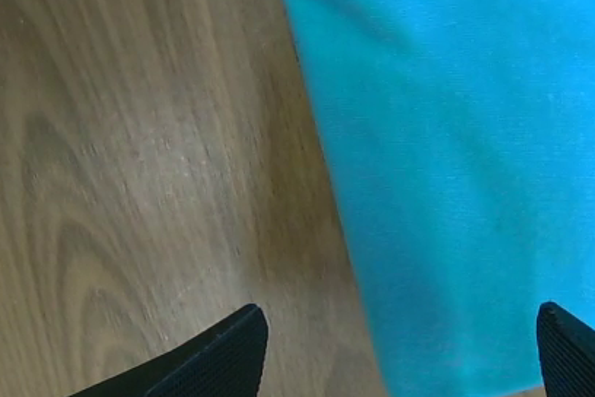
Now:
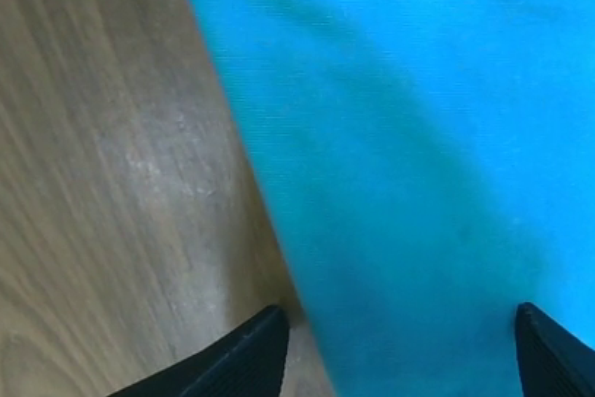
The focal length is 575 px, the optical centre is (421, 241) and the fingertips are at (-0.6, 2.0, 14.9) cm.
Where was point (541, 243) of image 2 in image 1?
[563, 238]
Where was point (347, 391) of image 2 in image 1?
[390, 357]
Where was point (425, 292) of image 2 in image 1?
[462, 274]
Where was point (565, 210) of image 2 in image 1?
[583, 211]
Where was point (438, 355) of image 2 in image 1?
[467, 331]
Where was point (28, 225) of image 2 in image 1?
[125, 193]
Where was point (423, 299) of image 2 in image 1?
[460, 281]
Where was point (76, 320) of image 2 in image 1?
[154, 279]
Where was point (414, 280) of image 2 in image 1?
[454, 264]
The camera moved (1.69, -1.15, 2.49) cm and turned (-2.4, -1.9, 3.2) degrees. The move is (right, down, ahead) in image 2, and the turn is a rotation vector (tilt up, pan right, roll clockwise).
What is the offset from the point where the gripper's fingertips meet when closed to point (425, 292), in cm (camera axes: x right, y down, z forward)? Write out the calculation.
Same point in image 1: (462, 274)
Lens distortion: small
Without the rotation = (462, 274) rotated by (2.4, 1.9, -3.2) degrees = (482, 247)
Shift in x = 482 - 425 = 57 px
Pixels from centre = 482 - 421 = 61 px
Depth = (focal length * move right - pixels from centre * move ahead) / shift = (575 * 1.69 - 61 * 2.49) / 57 = (971.75 - 151.89) / 57 = 819.86 / 57 = 14.4 cm
Right of the camera = (x - centre x) * depth / focal length = (425 - 421) * 14.4 / 575 = 0.1 cm
Down from the camera = (y - centre y) * depth / focal length = (292 - 241) * 14.4 / 575 = 1.3 cm
From the fingertips = (right, down, depth) - fingertips = (0.1, 1.3, 14.4) - (-0.6, 2.0, 14.9) = (0.7, -0.7, -0.5) cm
Would closing now pinch that exact spot? yes
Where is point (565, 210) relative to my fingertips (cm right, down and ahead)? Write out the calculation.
Same point in image 1: (583, 211)
Lens distortion: small
Without the rotation = (583, 211) rotated by (2.4, 1.9, -3.2) degrees = (602, 177)
Shift in x = 602 - 565 = 37 px
Pixels from centre = 602 - 421 = 181 px
Depth = (focal length * move right - pixels from centre * move ahead) / shift = (575 * 1.69 - 181 * 2.49) / 37 = (971.75 - 450.69) / 37 = 521.06 / 37 = 14.1 cm
Right of the camera = (x - centre x) * depth / focal length = (565 - 421) * 14.1 / 575 = 3.5 cm
Down from the camera = (y - centre y) * depth / focal length = (210 - 241) * 14.1 / 575 = -0.8 cm
From the fingertips = (right, down, depth) - fingertips = (3.5, -0.8, 14.1) - (-0.6, 2.0, 14.9) = (4.1, -2.8, -0.8) cm
Would closing now pinch that exact spot? no
